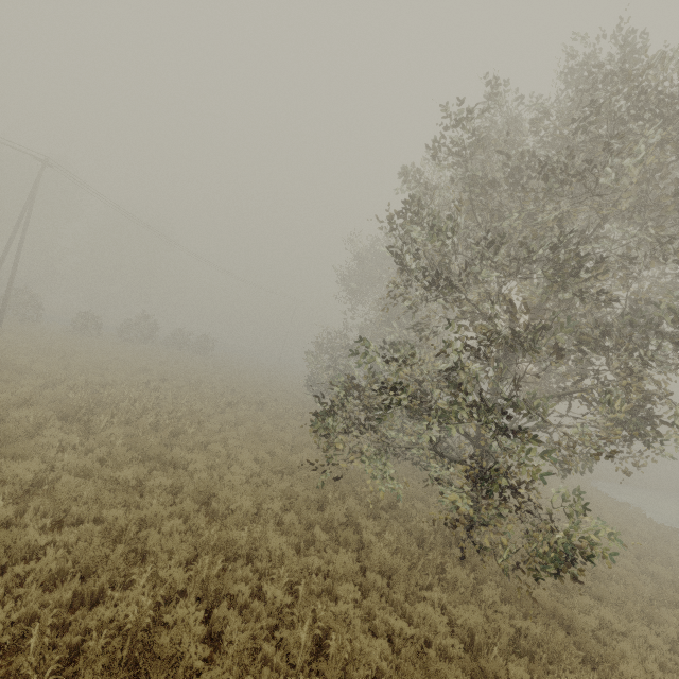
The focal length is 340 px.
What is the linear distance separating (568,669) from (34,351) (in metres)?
25.2

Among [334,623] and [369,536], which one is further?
[369,536]

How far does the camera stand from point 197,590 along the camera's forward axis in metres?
5.87

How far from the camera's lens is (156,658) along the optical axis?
14.4 feet

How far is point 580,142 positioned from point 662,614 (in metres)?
12.5

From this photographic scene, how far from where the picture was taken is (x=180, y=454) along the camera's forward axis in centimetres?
1115

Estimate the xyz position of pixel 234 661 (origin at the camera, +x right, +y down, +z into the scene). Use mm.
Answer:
(-1465, 4512, 4758)

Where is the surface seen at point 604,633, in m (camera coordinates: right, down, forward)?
(6.22, 6.91, 7.97)

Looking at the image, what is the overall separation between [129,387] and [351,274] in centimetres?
1535

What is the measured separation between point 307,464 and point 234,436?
374 cm

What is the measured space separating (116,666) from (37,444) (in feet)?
25.1

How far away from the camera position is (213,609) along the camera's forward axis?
5945mm

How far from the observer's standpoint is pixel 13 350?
55.3 feet

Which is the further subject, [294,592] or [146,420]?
[146,420]

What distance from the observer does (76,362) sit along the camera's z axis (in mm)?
18281

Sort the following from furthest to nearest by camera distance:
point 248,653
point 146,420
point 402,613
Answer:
point 146,420, point 402,613, point 248,653

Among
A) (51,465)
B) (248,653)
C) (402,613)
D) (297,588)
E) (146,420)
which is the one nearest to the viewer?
(248,653)

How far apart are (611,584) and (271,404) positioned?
727 inches

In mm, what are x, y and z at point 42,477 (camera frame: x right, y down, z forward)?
(-6885, 3215, 7883)

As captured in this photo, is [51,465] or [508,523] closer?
[508,523]

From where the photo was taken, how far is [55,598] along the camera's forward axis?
16.1 ft
